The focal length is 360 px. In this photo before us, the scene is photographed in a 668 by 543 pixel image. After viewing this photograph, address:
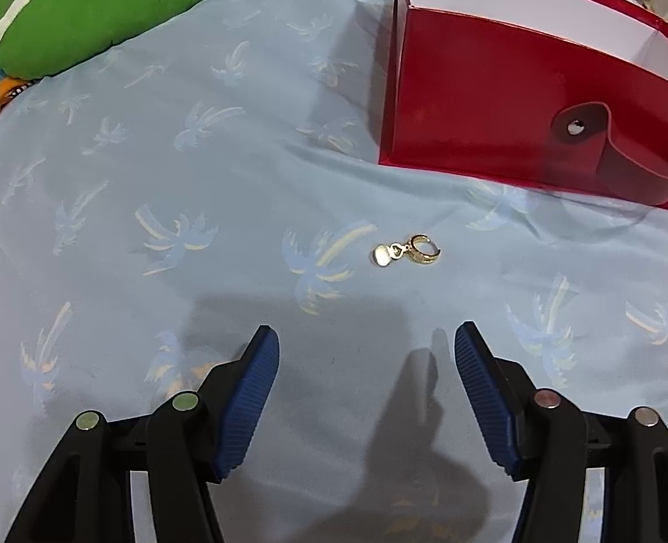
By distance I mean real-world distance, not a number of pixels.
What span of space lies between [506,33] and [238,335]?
16.8cm

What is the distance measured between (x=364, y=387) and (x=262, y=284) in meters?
0.06

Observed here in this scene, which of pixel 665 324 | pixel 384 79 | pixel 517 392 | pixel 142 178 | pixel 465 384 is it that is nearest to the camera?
pixel 517 392

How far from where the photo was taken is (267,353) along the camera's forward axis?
0.364ft

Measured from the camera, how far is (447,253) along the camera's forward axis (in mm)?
162

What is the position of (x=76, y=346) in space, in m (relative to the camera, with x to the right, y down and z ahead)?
(-0.124, 0.039, 0.139)

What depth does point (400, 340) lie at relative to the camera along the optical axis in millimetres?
141

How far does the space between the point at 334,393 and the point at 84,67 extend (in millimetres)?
430

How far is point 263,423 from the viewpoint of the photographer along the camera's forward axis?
0.413 ft

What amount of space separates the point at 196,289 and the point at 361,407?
8.7 cm

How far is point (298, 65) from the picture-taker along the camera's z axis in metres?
0.25

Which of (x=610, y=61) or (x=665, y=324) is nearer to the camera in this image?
(x=610, y=61)

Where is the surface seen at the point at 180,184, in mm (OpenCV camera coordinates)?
(-88, -47, 188)

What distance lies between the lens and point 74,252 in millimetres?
165

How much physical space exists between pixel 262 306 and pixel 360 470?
0.08 m

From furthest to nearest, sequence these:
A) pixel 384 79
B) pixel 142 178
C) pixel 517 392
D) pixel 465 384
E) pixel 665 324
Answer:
1. pixel 384 79
2. pixel 142 178
3. pixel 665 324
4. pixel 465 384
5. pixel 517 392

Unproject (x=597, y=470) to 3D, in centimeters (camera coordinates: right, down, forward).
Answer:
(10.6, 8.8, 10.4)

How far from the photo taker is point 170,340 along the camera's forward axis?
142mm

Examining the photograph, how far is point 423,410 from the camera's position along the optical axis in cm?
12.7

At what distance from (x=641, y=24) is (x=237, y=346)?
49.8 centimetres

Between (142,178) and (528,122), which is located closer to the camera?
(528,122)

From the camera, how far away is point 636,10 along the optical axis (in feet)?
0.69
